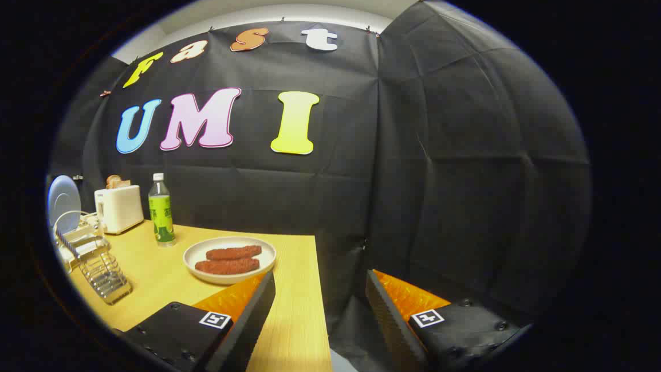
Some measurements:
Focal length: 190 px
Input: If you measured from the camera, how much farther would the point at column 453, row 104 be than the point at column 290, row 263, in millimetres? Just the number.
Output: 77
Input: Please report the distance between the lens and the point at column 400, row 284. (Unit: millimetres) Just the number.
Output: 108
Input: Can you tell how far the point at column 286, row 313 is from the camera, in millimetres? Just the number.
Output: 210
